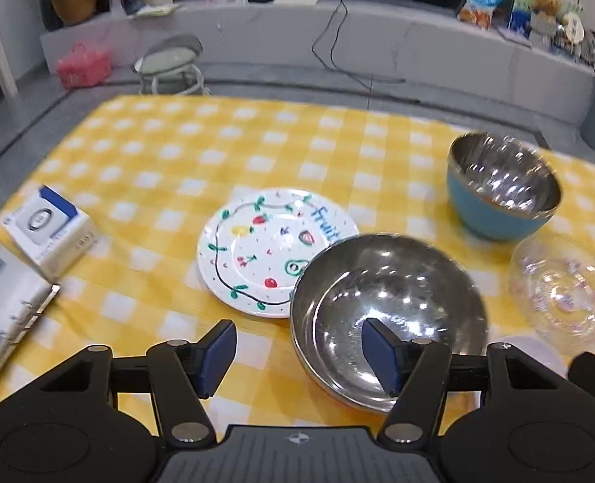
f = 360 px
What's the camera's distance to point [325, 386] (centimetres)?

19.2 centimetres

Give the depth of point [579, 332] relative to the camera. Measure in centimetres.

26.5 centimetres

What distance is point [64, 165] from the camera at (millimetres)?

446 millimetres

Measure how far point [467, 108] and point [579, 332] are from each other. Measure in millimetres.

1380 millimetres

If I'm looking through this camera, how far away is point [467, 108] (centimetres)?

138.0 centimetres

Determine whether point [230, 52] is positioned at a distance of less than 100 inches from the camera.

Yes

